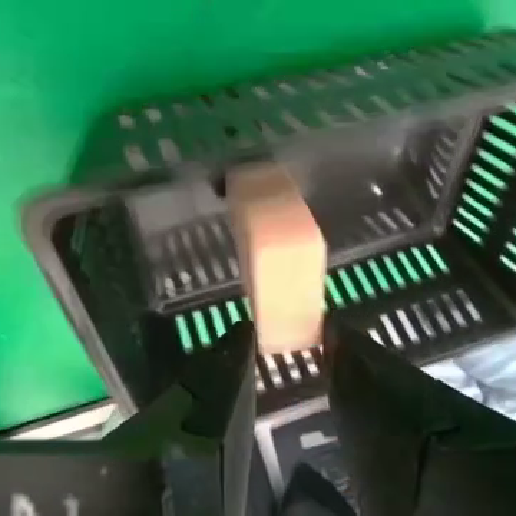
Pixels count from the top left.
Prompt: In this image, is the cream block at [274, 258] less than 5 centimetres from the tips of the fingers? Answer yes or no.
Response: yes

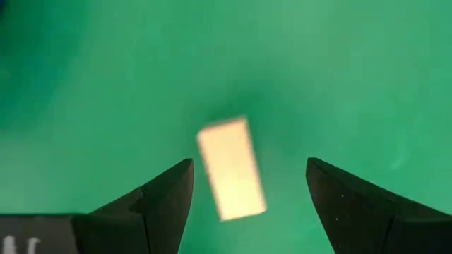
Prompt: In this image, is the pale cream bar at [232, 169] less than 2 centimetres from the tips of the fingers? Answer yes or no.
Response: no

